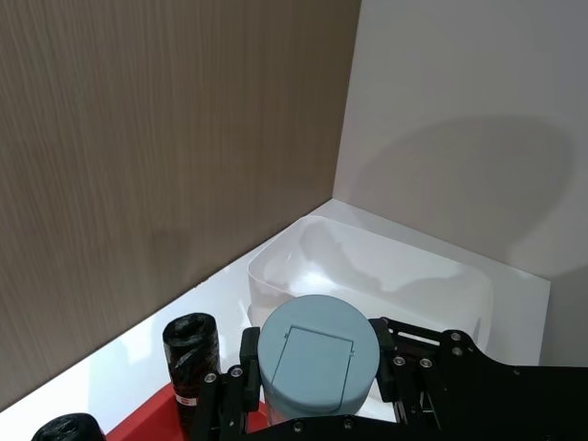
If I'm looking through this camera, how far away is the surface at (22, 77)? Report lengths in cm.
33.0

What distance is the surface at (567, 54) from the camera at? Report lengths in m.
0.578

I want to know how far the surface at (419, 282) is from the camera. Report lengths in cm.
58.1

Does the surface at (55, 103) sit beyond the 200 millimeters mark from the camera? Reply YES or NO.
YES

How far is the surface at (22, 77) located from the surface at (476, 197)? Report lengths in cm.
73.4

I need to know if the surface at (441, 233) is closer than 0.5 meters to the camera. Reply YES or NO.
NO

